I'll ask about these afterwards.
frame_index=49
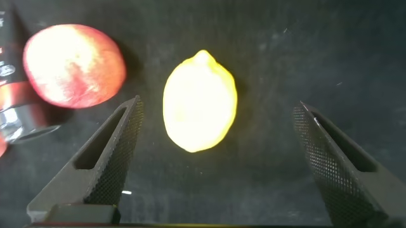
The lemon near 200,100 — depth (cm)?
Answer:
about 15.3cm
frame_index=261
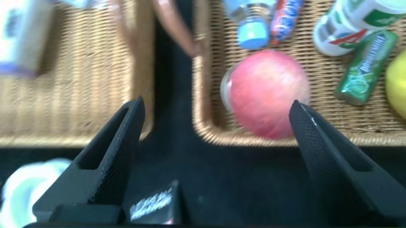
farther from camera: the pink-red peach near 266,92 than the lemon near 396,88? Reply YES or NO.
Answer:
NO
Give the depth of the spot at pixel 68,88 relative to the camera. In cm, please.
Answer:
about 29.1cm
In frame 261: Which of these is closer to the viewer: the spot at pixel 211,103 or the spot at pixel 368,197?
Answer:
the spot at pixel 368,197
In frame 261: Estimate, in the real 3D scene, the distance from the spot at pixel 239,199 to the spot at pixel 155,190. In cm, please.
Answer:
about 10.7cm
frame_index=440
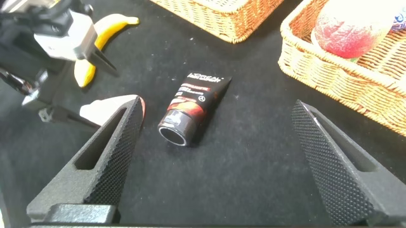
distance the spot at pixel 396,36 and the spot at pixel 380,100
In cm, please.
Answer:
about 12.8cm
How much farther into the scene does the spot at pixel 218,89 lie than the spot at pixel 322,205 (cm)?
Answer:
about 8.5cm
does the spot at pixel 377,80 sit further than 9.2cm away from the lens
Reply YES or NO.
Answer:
YES
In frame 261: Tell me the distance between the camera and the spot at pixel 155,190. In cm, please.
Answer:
about 26.6cm
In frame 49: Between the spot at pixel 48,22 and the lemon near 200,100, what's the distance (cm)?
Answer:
about 17.3cm
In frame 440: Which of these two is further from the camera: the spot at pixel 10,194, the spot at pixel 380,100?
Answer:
the spot at pixel 10,194
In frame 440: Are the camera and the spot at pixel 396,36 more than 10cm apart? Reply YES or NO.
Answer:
YES
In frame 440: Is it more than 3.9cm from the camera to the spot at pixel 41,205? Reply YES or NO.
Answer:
YES
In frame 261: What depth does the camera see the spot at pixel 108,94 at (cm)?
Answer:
about 28.1cm
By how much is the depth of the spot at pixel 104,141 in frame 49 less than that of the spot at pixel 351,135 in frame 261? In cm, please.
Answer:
13.4cm
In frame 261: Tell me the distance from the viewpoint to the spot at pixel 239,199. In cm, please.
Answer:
about 24.9cm
